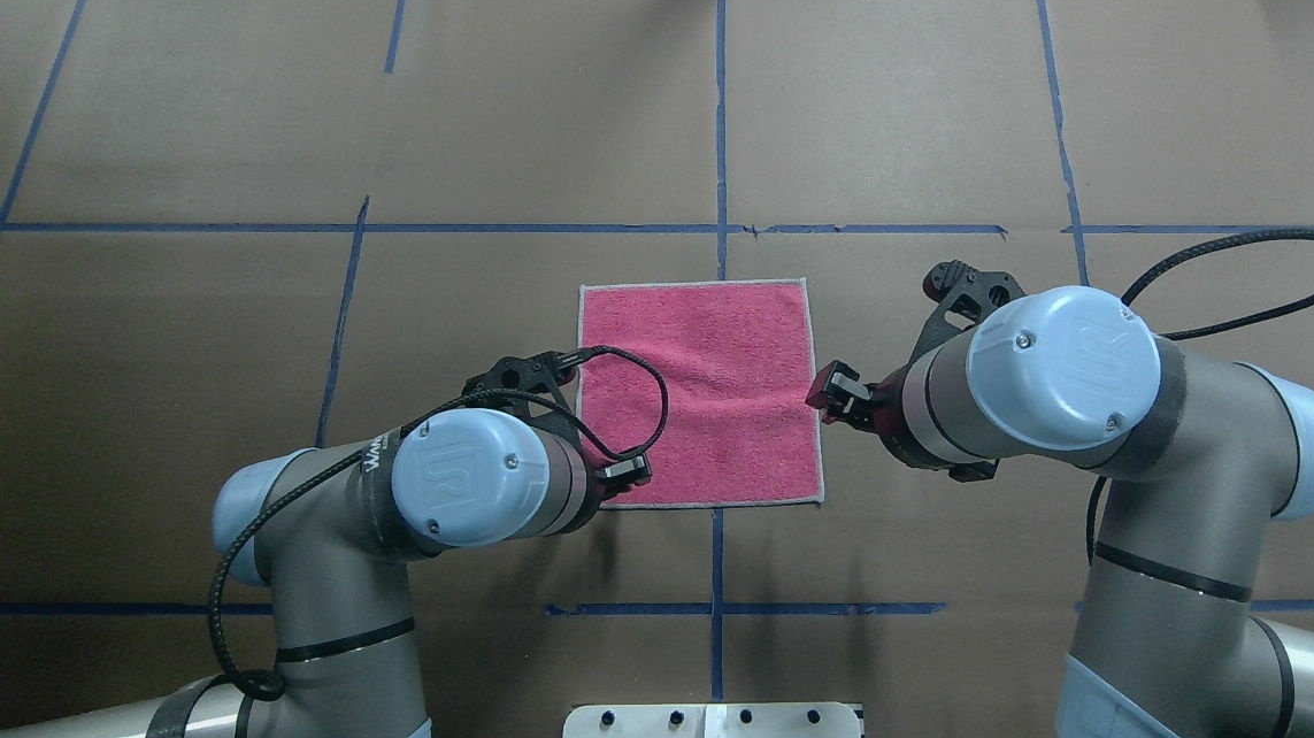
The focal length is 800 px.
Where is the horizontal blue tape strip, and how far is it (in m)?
(6, 225), 0.890 m
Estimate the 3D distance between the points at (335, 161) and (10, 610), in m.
0.53
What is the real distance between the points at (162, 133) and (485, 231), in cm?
40.7
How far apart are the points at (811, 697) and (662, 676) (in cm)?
13.6
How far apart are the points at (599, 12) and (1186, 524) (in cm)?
87.6
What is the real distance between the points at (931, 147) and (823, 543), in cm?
46.9
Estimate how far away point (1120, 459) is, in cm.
40.0
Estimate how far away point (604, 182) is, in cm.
92.4
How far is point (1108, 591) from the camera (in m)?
0.41
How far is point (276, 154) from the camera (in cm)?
93.0
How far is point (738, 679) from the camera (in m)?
0.73
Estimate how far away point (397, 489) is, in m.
0.45
